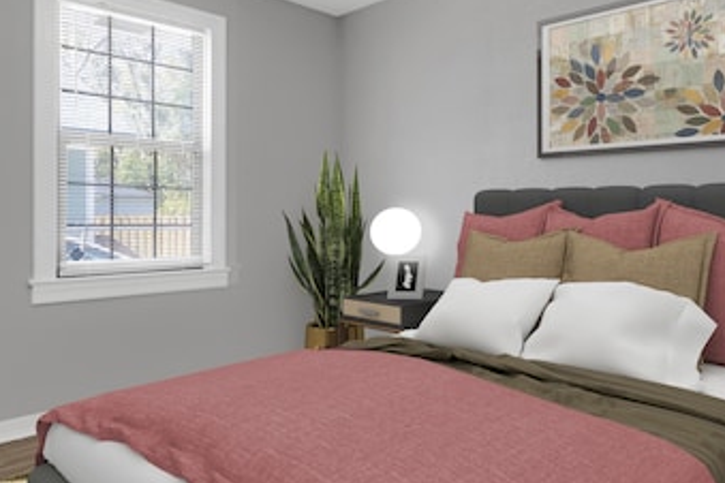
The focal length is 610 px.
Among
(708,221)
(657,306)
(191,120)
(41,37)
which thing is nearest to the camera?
(657,306)

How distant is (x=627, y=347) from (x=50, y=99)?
3.13 m

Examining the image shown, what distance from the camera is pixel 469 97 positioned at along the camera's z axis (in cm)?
364

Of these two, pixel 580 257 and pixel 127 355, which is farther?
pixel 127 355

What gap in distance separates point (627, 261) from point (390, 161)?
2241 mm

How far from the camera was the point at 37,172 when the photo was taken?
11.2 feet

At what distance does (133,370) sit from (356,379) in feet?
7.70

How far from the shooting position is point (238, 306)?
419 cm

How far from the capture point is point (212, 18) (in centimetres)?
398

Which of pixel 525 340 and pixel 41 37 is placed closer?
pixel 525 340

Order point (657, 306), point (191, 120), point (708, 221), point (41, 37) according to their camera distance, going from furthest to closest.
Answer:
point (191, 120)
point (41, 37)
point (708, 221)
point (657, 306)

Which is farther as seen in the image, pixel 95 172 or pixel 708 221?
pixel 95 172

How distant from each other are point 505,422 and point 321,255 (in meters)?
2.85

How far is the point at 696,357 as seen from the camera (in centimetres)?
190

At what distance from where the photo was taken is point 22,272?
3433mm

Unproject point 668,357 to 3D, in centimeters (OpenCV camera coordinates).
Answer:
(100, 38, 186)

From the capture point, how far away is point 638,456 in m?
1.29

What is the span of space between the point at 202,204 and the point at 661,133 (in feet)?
9.21

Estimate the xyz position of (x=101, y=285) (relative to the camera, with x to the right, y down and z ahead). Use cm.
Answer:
(-141, 23, 366)

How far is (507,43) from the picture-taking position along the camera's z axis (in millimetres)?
3375

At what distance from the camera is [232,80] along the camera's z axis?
407 cm

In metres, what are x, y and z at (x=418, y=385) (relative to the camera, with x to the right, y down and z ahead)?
(0.17, 0.41, 1.77)

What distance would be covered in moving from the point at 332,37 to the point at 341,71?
0.26m
